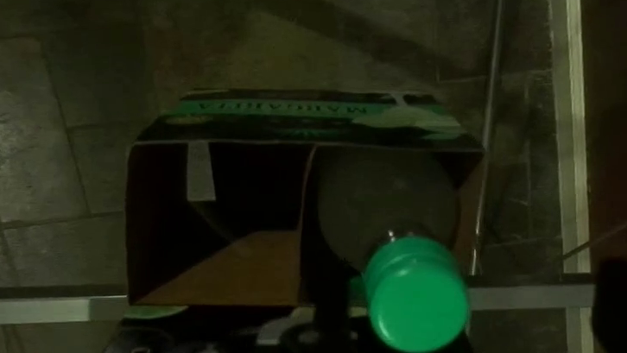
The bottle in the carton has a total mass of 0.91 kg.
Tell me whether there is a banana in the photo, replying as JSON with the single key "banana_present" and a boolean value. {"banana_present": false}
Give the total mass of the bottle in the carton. The bottle's total mass is 0.91 kg.
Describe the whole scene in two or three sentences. A dimly lit view looks down on an open cardboard carton with a divider, with a bottle in its right-hand compartment. The bottle has a bright green cap, and the left-hand compartment looks empty. Metal rails and a greyish tiled surface can be seen around the carton.
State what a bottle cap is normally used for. It is normally used to seal a bottle so that its contents don't spill.
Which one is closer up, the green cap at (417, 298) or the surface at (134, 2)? green cap at (417, 298)
